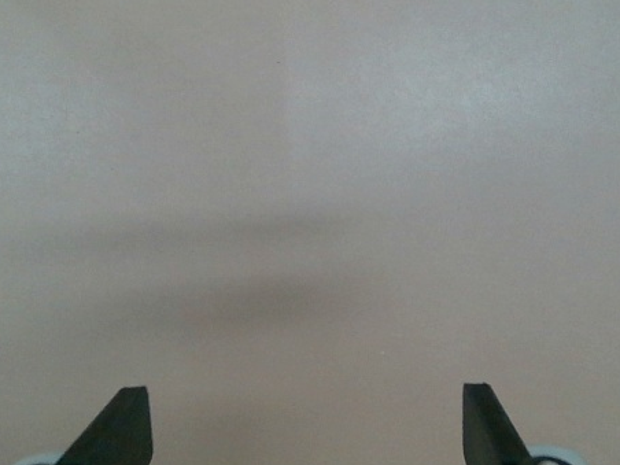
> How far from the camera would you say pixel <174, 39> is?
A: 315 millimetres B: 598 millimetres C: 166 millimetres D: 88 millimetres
B
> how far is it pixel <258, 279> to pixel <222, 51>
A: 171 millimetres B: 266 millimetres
B
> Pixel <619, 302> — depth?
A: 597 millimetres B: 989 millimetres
A
